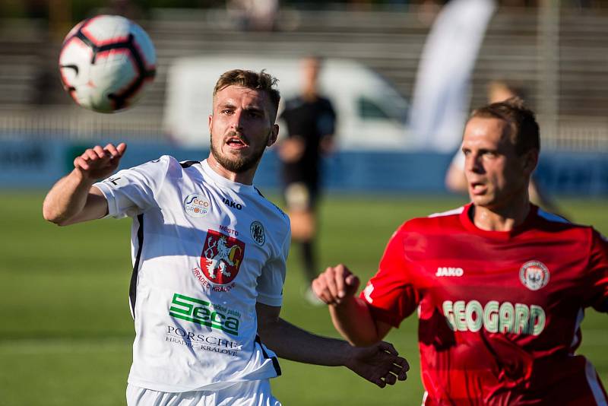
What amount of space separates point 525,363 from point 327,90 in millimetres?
43417

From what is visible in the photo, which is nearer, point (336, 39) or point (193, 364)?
point (193, 364)

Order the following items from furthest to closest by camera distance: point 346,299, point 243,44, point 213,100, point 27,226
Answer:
point 243,44 → point 27,226 → point 213,100 → point 346,299

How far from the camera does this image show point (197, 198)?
9.73 m

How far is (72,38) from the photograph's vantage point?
440 inches

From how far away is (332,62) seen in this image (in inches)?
2415

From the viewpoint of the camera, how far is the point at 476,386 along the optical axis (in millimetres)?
9258

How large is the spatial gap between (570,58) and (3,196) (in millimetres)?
28436

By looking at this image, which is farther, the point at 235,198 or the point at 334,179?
the point at 334,179

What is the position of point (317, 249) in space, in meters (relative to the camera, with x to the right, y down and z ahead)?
(0.21, 0.72, 33.50)

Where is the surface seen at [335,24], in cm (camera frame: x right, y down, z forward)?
(108, -612, 7425)

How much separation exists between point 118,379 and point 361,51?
54923 mm

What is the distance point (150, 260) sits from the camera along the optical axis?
9.60m

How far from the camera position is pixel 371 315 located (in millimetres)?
9508

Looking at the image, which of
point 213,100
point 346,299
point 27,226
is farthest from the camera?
point 27,226

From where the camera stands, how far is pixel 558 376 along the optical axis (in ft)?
30.5

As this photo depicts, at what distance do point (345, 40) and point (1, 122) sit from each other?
20255mm

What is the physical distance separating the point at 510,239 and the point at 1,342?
11.2 meters

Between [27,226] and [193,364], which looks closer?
[193,364]

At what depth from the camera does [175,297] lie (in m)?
9.44

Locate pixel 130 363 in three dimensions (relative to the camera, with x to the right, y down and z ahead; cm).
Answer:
(-147, 137, 1836)

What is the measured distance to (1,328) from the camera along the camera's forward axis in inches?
840

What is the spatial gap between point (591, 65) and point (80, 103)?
201 ft
